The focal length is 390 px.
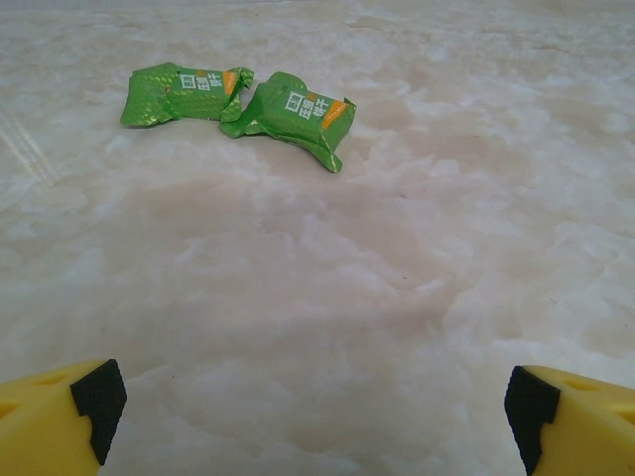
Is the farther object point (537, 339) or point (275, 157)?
point (275, 157)

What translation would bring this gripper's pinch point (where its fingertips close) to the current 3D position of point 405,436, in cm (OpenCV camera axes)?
(3.4, 3.8, 4.8)

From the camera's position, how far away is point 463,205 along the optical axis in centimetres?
21.4

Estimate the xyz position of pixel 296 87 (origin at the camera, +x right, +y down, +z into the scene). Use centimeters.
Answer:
(-0.9, -9.8, 25.0)

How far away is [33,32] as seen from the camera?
34.4 cm

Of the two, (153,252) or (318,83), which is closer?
(153,252)

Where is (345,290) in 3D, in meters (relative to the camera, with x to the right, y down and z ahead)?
(0.016, 0.023, 0.181)

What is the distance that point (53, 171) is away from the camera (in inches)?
9.11

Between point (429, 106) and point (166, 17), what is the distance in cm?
26.4

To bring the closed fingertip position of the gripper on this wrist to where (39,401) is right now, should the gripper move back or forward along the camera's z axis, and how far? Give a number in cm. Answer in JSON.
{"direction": "back", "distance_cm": 2.0}

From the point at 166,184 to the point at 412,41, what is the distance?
0.246m

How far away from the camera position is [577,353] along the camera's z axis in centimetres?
16.1

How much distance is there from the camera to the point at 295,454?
13.9cm

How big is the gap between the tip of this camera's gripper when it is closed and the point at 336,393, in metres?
0.064

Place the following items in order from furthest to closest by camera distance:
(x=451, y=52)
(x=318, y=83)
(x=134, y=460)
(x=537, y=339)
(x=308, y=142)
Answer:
(x=451, y=52) → (x=318, y=83) → (x=308, y=142) → (x=537, y=339) → (x=134, y=460)

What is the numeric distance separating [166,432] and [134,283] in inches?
2.82

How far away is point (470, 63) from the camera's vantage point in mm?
310

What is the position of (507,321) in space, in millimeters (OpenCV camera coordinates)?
(87, 35, 171)

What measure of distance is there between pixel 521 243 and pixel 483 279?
0.109 ft

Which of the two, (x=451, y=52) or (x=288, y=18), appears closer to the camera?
(x=451, y=52)

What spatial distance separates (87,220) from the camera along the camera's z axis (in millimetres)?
207

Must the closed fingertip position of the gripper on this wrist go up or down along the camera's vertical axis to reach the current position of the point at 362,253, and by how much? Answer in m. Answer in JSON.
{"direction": "up", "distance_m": 0.028}

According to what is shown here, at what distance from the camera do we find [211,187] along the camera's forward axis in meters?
0.222

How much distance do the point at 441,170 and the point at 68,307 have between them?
0.684 feet

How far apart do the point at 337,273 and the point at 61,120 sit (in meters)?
0.221

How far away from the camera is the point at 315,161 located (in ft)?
0.775

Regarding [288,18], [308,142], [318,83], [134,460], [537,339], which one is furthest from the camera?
[288,18]
